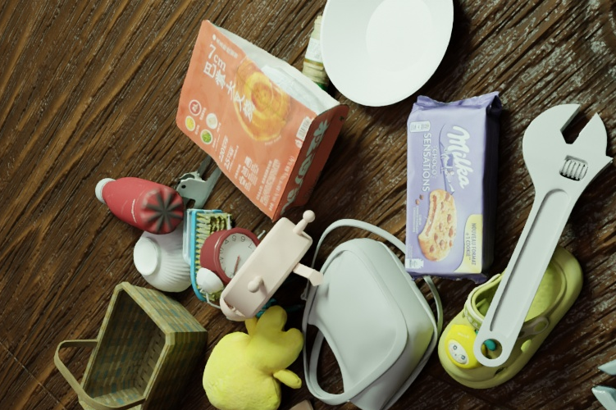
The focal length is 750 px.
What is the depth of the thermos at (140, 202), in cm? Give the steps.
Opposite edges: (95, 191), (183, 216)
Real size across the view ~ 14.5 cm
Size in pixels = sqrt((183 - 95)**2 + (216 - 191)**2) = 91 px
Depth = focal length * real size / size in pixels = 750 * 14.5 / 91 = 119.5 cm
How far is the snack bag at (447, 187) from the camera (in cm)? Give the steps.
Opposite edges: (456, 100), (446, 277)
Real size across the view ~ 19.6 cm
Size in pixels = sqrt((456 - 446)**2 + (277 - 100)**2) = 177 px
Depth = focal length * real size / size in pixels = 750 * 19.6 / 177 = 83.1 cm
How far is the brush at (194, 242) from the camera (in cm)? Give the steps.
Opposite edges: (214, 209), (201, 301)
Real size across the view ~ 13.7 cm
Size in pixels = sqrt((214 - 201)**2 + (301 - 209)**2) = 93 px
Depth = focal length * real size / size in pixels = 750 * 13.7 / 93 = 110.5 cm
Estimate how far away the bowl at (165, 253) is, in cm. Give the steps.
Opposite edges: (181, 223), (181, 291)
Real size across the view ~ 10.8 cm
Size in pixels = 291 - 223 = 68 px
Depth = focal length * real size / size in pixels = 750 * 10.8 / 68 = 119.1 cm
